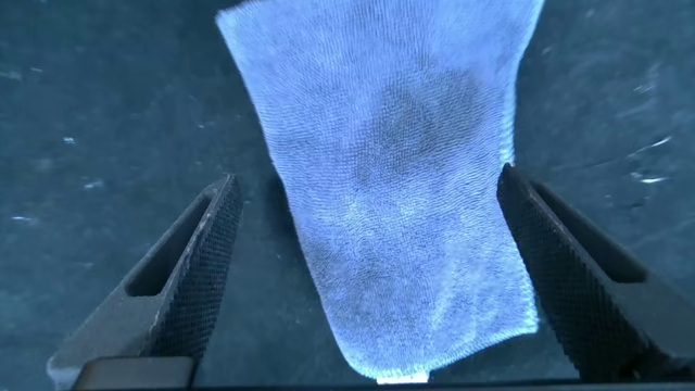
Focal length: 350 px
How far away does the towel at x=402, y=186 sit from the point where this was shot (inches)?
around 5.4 in
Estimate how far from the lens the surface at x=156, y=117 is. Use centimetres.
around 14.2 cm
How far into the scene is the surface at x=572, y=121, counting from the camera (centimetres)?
around 16.1 cm
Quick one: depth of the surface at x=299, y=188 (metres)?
around 0.136 m
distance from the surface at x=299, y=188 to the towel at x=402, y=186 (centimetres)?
around 4.0 cm
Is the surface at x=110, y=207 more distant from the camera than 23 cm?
no
